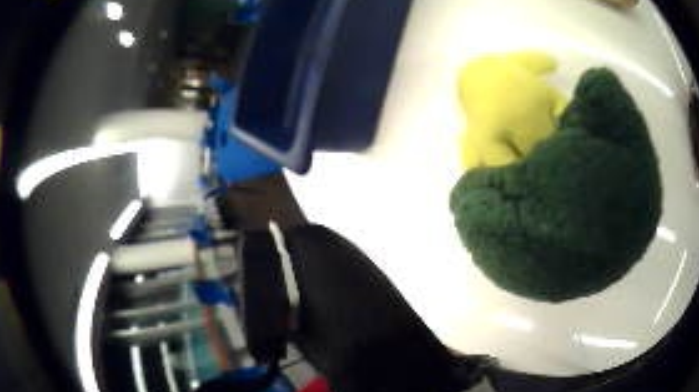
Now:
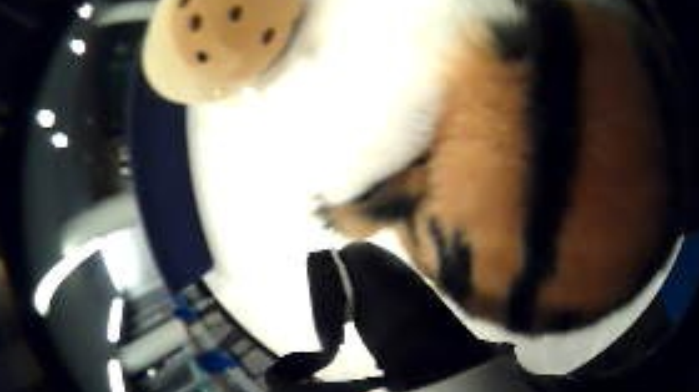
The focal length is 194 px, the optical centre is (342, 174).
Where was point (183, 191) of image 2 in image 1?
[395, 30]
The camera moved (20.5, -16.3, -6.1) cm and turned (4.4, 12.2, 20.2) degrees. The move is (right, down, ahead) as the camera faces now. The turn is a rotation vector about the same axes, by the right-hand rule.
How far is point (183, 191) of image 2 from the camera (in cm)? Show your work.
In image 1: (395, 30)
Lens distortion: too large to triangulate
Depth by eye ≈ 23.8 cm
